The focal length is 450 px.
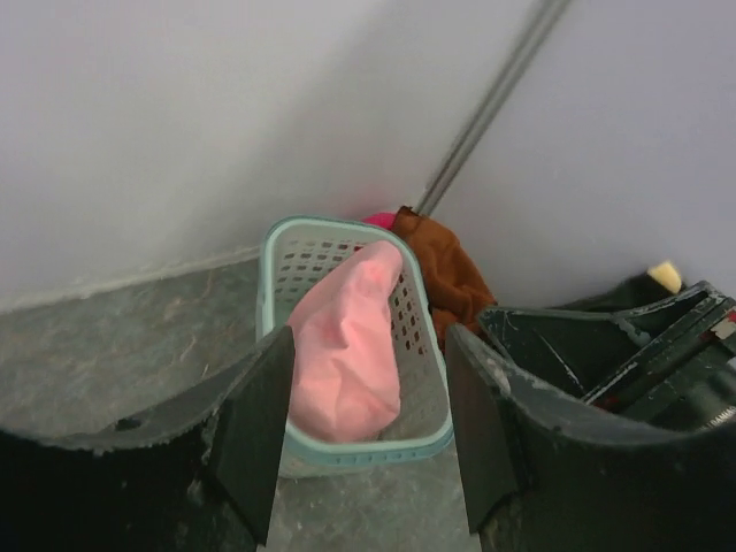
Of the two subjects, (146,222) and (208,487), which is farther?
(146,222)

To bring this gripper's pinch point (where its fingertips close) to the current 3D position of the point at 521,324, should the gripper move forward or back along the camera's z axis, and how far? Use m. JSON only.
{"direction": "forward", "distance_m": 0.106}

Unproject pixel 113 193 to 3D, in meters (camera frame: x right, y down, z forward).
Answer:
(-0.285, -0.089, 0.484)

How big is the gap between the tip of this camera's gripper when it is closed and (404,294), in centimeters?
43.6

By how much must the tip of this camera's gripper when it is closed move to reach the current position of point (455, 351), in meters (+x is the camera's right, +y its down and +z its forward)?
(0.025, 0.003, -0.021)

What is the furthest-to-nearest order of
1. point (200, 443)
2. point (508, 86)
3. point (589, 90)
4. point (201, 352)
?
point (508, 86)
point (589, 90)
point (201, 352)
point (200, 443)

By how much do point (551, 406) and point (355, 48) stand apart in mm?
513

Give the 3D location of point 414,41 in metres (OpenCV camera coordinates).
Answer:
(0.049, -0.288, 0.551)

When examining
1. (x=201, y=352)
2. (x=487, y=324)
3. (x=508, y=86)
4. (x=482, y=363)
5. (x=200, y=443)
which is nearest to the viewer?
(x=200, y=443)

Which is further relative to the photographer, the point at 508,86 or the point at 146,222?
the point at 508,86

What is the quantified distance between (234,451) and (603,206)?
0.694 metres

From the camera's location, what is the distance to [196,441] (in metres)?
0.067

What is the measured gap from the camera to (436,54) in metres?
0.593

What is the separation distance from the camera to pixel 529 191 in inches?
29.38

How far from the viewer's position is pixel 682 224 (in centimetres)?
58.8

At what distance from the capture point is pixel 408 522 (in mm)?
549

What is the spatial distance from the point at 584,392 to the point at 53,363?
0.551 metres

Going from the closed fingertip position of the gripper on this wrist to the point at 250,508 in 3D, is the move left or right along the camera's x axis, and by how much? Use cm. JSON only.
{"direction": "left", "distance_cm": 2.4}

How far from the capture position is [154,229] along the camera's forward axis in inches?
21.82

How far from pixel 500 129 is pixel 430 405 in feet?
1.617

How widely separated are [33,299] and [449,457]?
568mm

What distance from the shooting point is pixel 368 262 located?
531 mm

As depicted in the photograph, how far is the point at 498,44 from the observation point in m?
0.651

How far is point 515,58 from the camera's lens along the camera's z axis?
68.3cm

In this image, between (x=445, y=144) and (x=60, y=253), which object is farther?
(x=445, y=144)

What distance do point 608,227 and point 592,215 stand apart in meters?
0.029

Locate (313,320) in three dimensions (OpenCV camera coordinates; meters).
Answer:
(-0.067, 0.049, 0.486)
